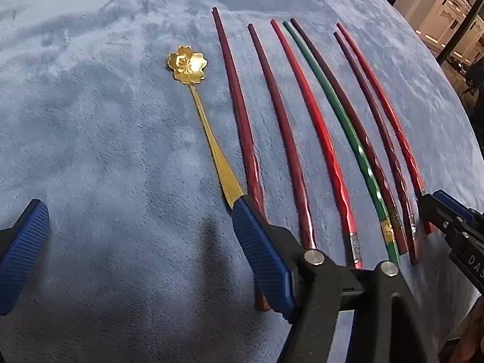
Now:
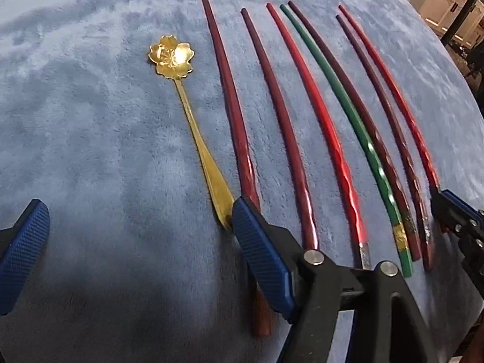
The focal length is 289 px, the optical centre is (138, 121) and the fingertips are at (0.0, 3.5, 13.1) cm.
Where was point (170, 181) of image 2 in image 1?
[186, 171]
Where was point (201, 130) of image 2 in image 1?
[213, 130]
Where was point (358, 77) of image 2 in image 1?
[352, 89]
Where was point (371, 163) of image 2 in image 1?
[361, 164]
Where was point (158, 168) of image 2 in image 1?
[176, 160]
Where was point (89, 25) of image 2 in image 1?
[112, 33]
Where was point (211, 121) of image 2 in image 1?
[221, 122]
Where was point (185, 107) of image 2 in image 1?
[199, 109]
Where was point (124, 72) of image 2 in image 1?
[145, 76]
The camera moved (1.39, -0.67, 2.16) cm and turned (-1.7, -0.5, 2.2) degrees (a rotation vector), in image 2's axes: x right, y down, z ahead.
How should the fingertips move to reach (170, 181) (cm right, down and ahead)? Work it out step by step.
Same point in image 1: (186, 171)
Lens distortion: small
Without the rotation = (186, 171) rotated by (1.7, 0.5, -2.2) degrees = (190, 160)
Parallax in y = 160 - 181 = -21 px
Pixels from centre = 160 - 121 = 39 px
Depth = (focal length · move down - pixels from centre · move ahead) / parallax = (289 · (-0.67) - 39 · 2.16) / (-21) = (-193.63 - 84.24) / (-21) = -277.87 / (-21) = 13.2 cm
Right of the camera = (x - centre x) · depth / focal length = (170 - 138) · 13.2 / 289 = 1.5 cm
Down from the camera = (y - centre y) · depth / focal length = (181 - 121) · 13.2 / 289 = 2.7 cm
Offset = (right, down, depth) - fingertips = (1.5, 2.7, 13.2) - (0.0, 3.5, 13.1) = (1.5, -0.8, 0.1) cm
Would closing now pinch that exact spot? yes
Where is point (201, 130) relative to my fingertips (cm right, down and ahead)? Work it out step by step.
Same point in image 1: (213, 130)
Lens distortion: small
Without the rotation = (213, 130) rotated by (1.7, 0.5, -2.2) degrees = (216, 118)
Parallax in x = 216 - 201 = 15 px
Pixels from centre = 216 - 138 = 78 px
Depth = (focal length · move right - pixels from centre · move ahead) / parallax = (289 · 1.39 - 78 · 2.16) / 15 = (401.71 - 168.48) / 15 = 233.23 / 15 = 15.5 cm
Right of the camera = (x - centre x) · depth / focal length = (201 - 138) · 15.5 / 289 = 3.4 cm
Down from the camera = (y - centre y) · depth / focal length = (130 - 121) · 15.5 / 289 = 0.5 cm
Offset = (right, down, depth) - fingertips = (3.4, 0.5, 15.5) - (0.0, 3.5, 13.1) = (3.4, -3.0, 2.4) cm
Would closing now pinch that exact spot? no
